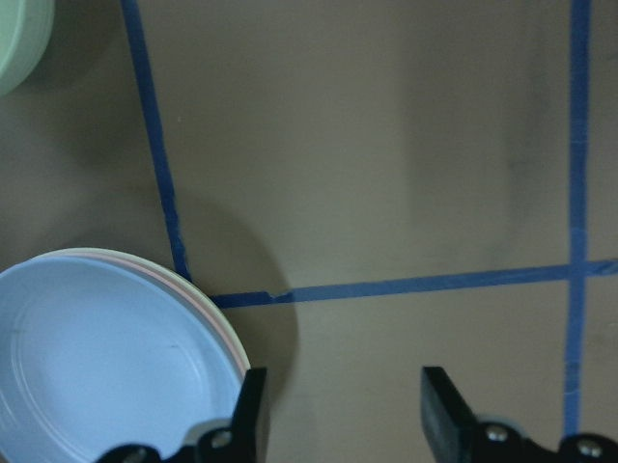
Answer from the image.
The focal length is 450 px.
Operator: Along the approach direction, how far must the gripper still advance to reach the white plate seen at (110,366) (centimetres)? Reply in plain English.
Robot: 14.0 centimeters along the approach axis.
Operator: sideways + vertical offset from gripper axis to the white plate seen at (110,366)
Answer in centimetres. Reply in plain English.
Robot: Go 15.1 centimeters left and 4.9 centimeters down.
